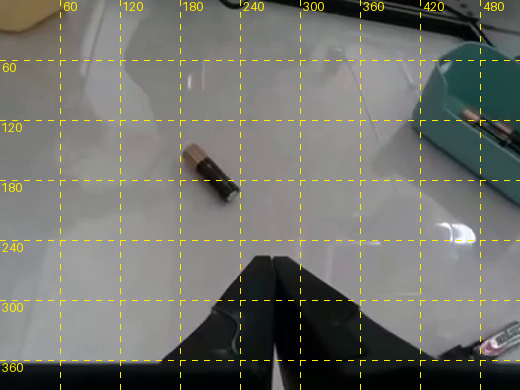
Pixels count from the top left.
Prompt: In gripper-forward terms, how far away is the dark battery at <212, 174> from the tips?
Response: roughly 18.0 cm

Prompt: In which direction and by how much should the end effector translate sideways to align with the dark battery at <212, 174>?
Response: 2.3 cm to the left

